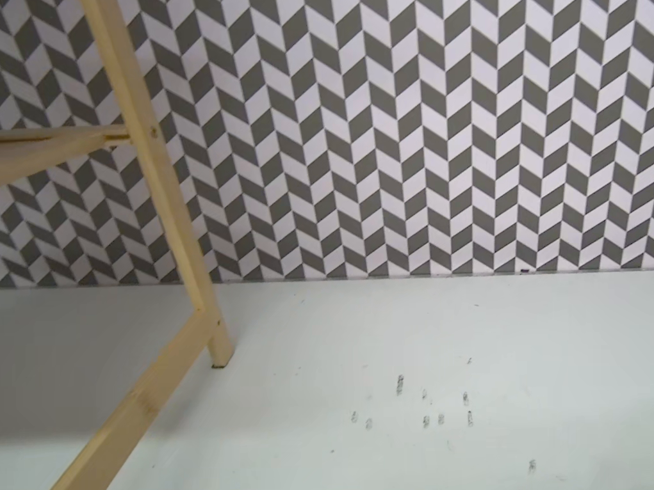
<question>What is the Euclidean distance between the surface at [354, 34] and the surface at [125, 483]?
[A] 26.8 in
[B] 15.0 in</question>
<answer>[B] 15.0 in</answer>
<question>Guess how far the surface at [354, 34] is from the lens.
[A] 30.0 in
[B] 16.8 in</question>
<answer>[B] 16.8 in</answer>
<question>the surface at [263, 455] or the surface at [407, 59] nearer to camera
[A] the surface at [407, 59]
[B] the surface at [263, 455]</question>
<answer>[B] the surface at [263, 455]</answer>
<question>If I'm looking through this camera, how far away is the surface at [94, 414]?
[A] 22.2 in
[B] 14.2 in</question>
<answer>[B] 14.2 in</answer>
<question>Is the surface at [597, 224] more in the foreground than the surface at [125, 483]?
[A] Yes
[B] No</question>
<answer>[B] No</answer>
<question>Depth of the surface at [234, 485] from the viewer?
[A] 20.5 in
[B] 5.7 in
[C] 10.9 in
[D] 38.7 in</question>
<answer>[C] 10.9 in</answer>
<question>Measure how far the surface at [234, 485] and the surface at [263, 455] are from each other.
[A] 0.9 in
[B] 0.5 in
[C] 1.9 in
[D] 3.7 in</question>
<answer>[A] 0.9 in</answer>
